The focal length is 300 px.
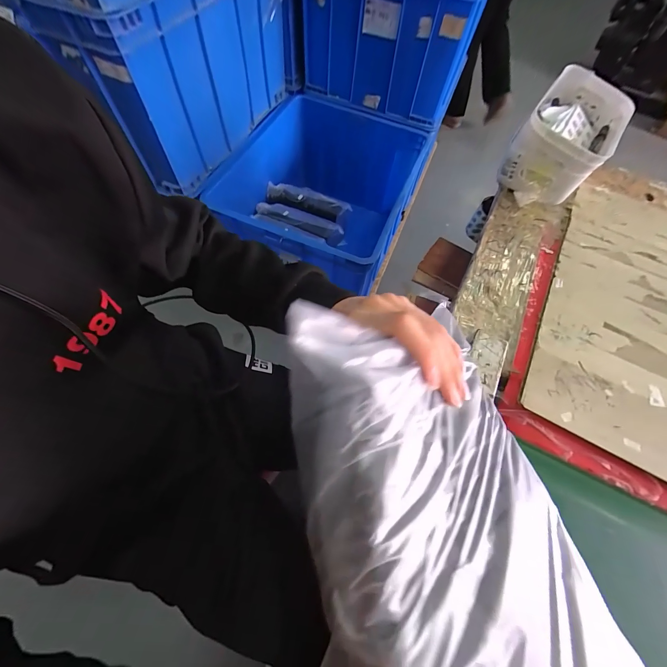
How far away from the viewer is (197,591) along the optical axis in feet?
1.11

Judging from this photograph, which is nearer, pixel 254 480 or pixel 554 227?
pixel 254 480

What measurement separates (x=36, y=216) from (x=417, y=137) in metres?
1.08

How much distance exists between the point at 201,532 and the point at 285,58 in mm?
1280

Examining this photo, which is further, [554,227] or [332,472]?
[554,227]

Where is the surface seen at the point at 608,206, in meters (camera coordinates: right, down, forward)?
(0.525, -0.243, 0.577)

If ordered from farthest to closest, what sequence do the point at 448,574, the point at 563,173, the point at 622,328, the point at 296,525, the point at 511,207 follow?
1. the point at 511,207
2. the point at 563,173
3. the point at 622,328
4. the point at 296,525
5. the point at 448,574

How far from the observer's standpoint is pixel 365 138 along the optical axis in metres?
1.09

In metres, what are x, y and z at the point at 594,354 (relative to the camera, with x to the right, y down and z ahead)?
(0.364, 0.029, 0.421)

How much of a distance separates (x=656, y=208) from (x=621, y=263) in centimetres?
21.2

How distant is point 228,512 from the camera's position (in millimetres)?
387

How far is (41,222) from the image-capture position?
19.5 centimetres

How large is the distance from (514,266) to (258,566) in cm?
56.8

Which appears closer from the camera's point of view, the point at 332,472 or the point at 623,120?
the point at 332,472

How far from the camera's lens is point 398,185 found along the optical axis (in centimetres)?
113.9

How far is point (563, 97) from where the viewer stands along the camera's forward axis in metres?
0.57

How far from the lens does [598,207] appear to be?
57.2cm

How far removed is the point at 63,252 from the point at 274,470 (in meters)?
0.33

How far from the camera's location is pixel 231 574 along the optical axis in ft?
1.17

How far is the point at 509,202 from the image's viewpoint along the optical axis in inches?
22.83

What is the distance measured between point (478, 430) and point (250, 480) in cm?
31.2

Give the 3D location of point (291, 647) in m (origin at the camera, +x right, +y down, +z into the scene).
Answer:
(-0.044, 0.329, 0.316)

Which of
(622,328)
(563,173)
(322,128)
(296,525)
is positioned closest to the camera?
(296,525)
